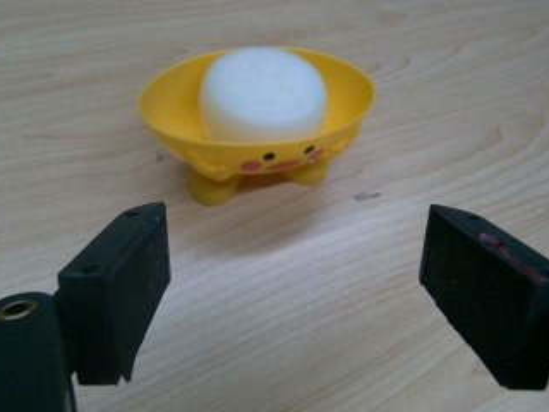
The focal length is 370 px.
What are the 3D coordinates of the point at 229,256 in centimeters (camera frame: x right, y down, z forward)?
(-2.4, 2.7, 19.8)

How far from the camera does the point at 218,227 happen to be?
20.7cm

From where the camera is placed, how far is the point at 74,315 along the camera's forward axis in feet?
0.213

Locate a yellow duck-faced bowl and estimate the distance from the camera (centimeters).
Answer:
(234, 157), 17.3 centimeters

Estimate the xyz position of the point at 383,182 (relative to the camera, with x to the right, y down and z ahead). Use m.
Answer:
(0.071, -0.015, 0.246)

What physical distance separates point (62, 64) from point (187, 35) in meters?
0.100

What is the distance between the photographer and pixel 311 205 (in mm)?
226

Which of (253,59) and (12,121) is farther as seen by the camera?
(12,121)

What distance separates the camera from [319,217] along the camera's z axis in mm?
222

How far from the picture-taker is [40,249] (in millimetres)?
183

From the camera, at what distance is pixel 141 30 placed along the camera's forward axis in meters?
0.300

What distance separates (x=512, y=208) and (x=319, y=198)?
0.430 ft

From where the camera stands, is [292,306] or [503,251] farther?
[292,306]

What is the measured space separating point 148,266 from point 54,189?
0.509 feet

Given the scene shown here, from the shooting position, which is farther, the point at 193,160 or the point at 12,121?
the point at 12,121

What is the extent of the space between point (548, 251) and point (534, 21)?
315 millimetres

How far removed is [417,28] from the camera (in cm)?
37.1

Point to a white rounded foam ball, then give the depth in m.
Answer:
(263, 93), 0.179 m

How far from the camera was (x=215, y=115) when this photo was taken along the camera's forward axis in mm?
179
